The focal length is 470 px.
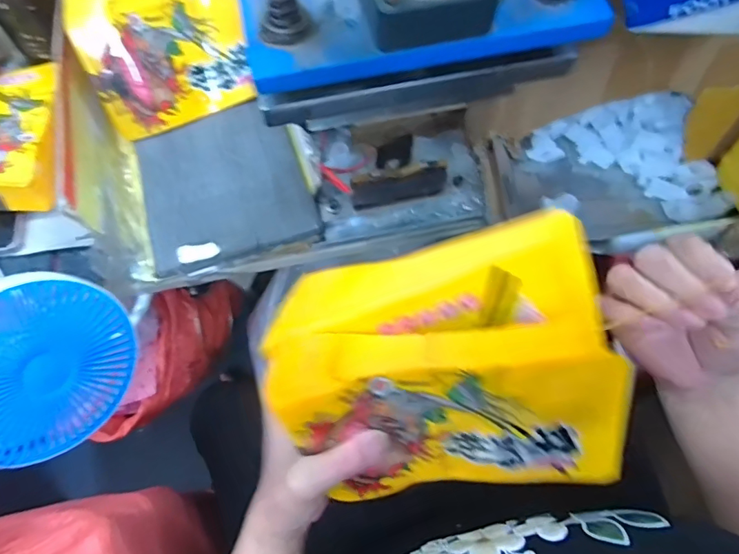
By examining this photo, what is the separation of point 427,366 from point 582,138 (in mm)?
391

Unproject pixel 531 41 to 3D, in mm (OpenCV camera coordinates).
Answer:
(105, -154, 312)

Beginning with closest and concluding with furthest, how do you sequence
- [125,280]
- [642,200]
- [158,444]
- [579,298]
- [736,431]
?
[579,298]
[736,431]
[125,280]
[642,200]
[158,444]

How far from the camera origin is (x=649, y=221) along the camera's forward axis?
0.52 m

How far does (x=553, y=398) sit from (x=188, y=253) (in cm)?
35.3

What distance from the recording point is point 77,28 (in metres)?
0.47

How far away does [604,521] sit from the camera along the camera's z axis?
29.6 centimetres

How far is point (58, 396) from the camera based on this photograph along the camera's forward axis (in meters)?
0.40

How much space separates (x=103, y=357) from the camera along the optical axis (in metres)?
0.43

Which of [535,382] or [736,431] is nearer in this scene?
[535,382]

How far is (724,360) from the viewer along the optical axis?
0.31 meters

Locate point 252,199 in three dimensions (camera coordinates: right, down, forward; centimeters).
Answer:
(-12.4, -8.2, 48.6)

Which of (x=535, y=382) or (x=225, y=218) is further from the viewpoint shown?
(x=225, y=218)

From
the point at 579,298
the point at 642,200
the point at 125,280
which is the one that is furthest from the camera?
the point at 642,200

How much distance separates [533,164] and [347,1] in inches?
11.96

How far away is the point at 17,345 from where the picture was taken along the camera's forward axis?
1.216 feet

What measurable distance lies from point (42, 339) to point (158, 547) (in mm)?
224

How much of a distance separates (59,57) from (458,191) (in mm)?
440

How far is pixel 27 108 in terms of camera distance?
495 mm

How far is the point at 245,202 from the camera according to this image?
1.590ft

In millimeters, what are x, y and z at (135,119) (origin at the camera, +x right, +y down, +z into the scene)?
(-256, -172, 494)

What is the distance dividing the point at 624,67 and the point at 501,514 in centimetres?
48.8

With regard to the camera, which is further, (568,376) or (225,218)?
(225,218)
